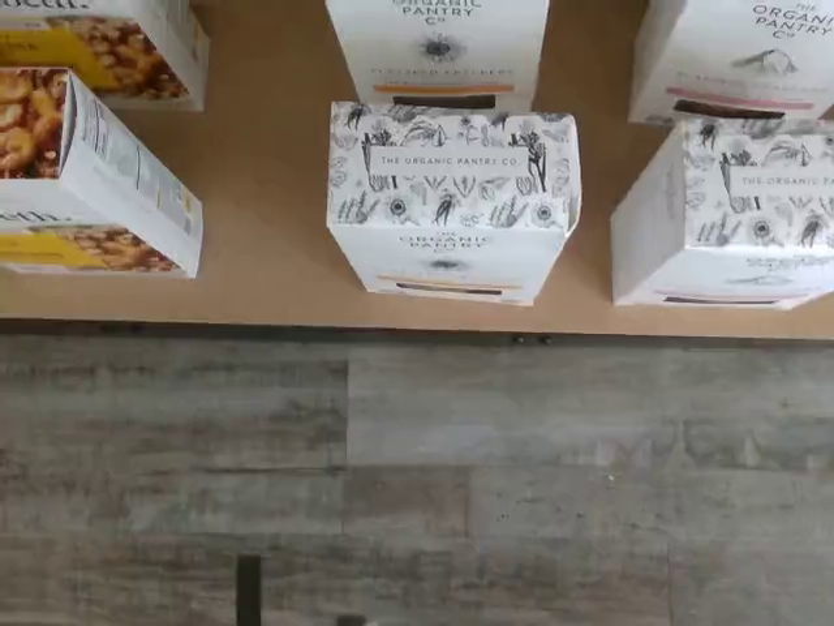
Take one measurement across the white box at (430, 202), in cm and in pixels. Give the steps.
True size ≈ 12.3 cm
Opposite edges: (328, 197), (579, 211)
Size in the image = sqrt((579 - 328)^2 + (211 - 197)^2) = 251 px
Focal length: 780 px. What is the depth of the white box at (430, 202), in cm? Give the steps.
Distance = focal length * true size / size in the image = 780 * 12.3 / 251 = 38.2 cm
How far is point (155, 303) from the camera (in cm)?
56.9
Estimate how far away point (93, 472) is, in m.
0.623
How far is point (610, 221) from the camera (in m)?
0.562
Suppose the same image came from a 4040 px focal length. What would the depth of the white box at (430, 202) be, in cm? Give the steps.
Distance = focal length * true size / size in the image = 4040 * 12.3 / 251 = 198.0 cm
